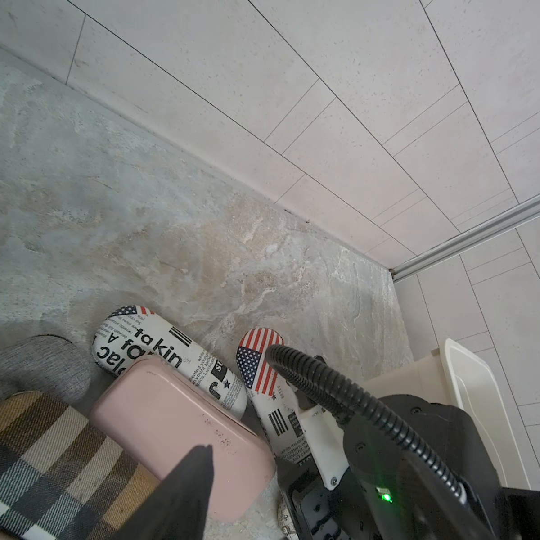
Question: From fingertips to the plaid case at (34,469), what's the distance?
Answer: About 18.5 centimeters.

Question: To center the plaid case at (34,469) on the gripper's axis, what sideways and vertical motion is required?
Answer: Left by 16.0 centimeters / down by 8.1 centimeters.

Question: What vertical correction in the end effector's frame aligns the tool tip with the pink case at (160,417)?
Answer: Down by 11.2 centimeters.

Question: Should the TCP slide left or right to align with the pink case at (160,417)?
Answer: Left.

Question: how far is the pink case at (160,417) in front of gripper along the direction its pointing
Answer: About 11.0 centimeters.

